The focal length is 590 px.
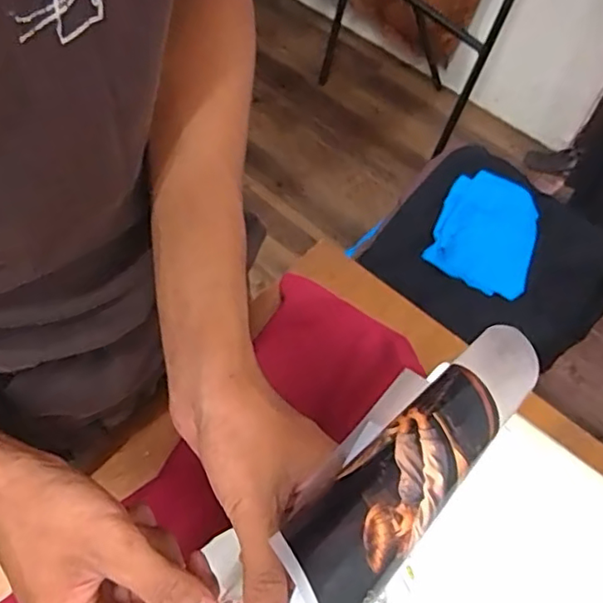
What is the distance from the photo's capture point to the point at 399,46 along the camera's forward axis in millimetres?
2086

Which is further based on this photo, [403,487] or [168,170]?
[168,170]

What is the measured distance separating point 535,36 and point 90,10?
1928 mm

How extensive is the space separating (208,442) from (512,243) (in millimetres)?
868

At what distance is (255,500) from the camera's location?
286 millimetres

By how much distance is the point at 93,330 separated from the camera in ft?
1.19

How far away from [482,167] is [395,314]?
53.5 cm

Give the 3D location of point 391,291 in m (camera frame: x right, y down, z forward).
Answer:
(0.112, -0.013, 0.731)

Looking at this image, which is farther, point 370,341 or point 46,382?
point 370,341

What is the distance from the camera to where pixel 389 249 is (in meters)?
1.02

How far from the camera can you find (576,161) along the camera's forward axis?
194.4 cm

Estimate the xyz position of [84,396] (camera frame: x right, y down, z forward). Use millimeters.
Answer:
(-157, 69, 425)

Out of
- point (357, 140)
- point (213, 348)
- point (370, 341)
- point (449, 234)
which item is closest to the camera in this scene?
point (213, 348)

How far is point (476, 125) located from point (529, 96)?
20.4 centimetres

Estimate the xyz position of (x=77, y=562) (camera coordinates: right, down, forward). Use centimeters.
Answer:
(-10.2, 11.9, 26.8)

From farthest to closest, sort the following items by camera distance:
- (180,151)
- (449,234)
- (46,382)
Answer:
(449,234)
(46,382)
(180,151)

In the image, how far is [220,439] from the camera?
287 millimetres

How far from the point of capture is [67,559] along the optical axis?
267 mm

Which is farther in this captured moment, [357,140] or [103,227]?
[357,140]

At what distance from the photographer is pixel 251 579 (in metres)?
0.28

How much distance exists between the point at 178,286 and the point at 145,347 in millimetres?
127

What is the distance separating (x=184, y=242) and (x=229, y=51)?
0.12m

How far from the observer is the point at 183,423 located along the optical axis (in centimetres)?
31.8
